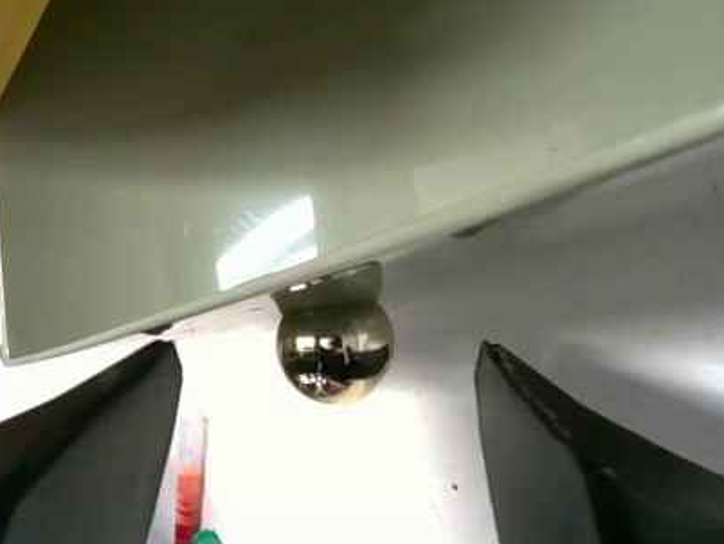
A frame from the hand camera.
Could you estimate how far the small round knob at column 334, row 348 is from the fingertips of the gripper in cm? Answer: 2.0 centimetres
